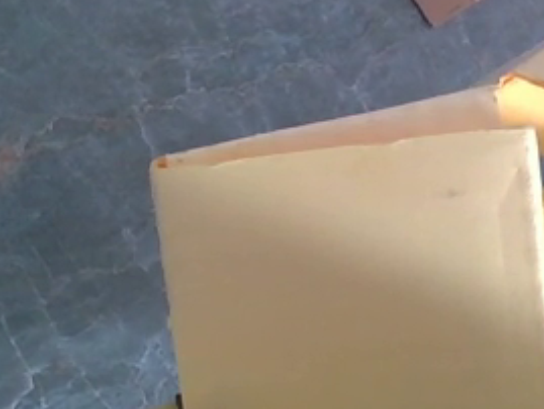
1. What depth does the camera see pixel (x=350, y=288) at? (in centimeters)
7.9 cm
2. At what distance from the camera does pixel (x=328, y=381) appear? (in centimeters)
8.1 cm
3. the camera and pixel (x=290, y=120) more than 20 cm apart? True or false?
True
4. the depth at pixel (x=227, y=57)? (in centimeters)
37.8 cm
